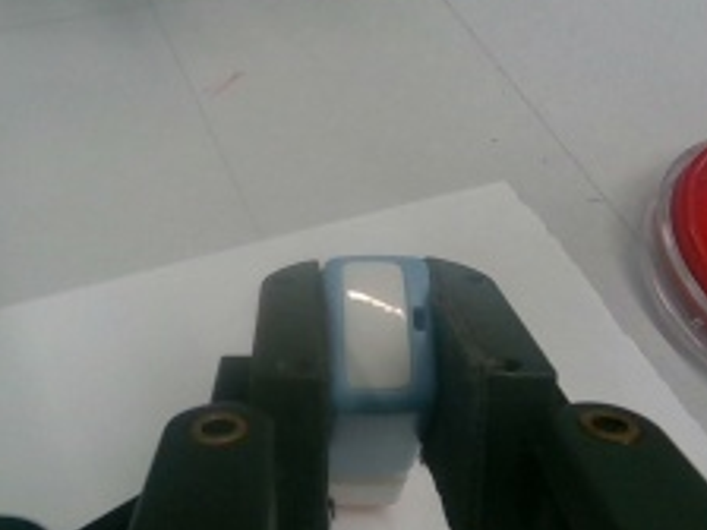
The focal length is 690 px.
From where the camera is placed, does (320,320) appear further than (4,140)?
No

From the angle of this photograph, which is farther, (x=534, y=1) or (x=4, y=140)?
(x=534, y=1)

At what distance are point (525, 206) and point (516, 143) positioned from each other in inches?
0.90

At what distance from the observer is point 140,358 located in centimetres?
14.2

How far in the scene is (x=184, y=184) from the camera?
0.558 ft

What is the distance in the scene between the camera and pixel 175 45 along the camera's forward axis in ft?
0.652

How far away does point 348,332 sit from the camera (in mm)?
80

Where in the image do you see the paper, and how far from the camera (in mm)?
[118, 376], 139 mm

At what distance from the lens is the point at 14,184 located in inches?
6.40

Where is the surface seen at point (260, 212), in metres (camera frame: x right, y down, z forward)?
(-0.023, -0.013, 0.168)

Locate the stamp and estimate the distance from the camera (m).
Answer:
(374, 329), 0.080 m

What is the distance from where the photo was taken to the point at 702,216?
0.171 m

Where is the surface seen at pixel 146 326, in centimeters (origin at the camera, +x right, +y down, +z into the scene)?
(-4.5, 1.3, 14.6)

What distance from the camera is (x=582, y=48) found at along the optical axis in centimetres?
22.5

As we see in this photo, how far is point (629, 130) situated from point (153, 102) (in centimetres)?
13.7

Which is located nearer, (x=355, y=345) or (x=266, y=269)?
(x=355, y=345)

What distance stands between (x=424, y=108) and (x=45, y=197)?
10.5cm

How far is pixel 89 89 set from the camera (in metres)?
0.184
